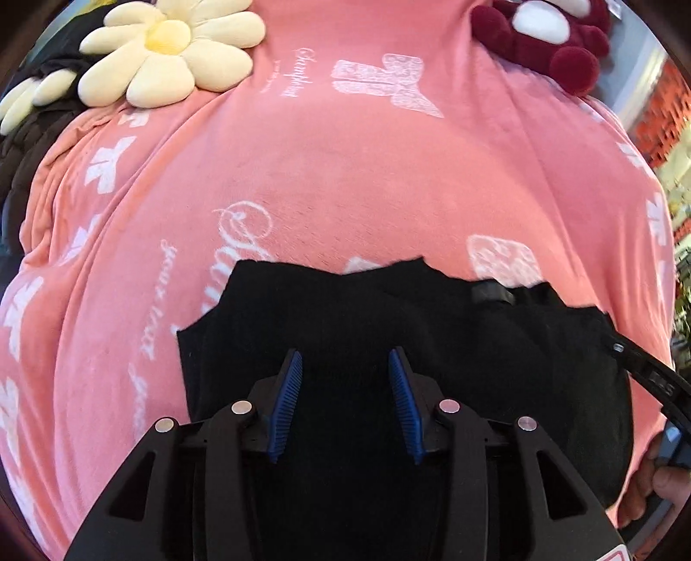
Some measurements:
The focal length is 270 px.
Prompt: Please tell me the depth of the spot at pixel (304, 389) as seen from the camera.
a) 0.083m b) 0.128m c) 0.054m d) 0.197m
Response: b

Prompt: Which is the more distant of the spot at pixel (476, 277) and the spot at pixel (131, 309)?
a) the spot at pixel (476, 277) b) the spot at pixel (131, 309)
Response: a

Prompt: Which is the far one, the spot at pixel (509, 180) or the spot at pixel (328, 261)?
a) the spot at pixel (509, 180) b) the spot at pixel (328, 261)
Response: a

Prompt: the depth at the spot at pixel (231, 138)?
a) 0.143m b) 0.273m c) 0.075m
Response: b

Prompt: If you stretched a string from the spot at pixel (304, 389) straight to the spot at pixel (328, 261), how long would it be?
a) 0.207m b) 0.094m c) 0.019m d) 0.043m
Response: b

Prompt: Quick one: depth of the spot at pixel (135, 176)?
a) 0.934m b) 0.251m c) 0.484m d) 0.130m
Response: b

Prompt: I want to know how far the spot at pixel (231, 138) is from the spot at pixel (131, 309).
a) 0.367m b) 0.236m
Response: b

